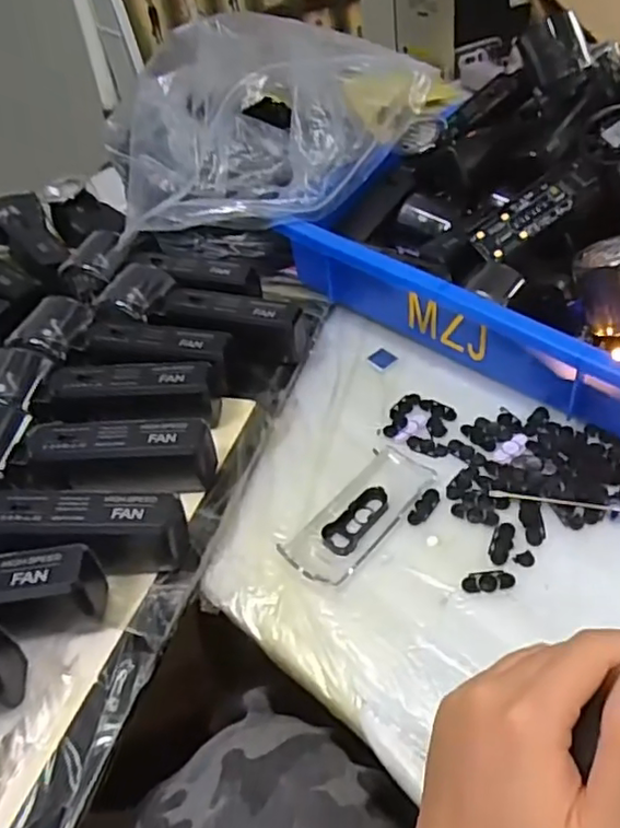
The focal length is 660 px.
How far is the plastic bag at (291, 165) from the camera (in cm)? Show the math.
Edges: (105, 126), (454, 95)
Physical span: about 28.2 cm
Apparent span = sqrt((454 - 105)^2 + (126 - 95)^2) = 350 px
Distance from the camera = focal length * physical span / apparent span = 660 * 28.2 / 350 = 53.2 cm
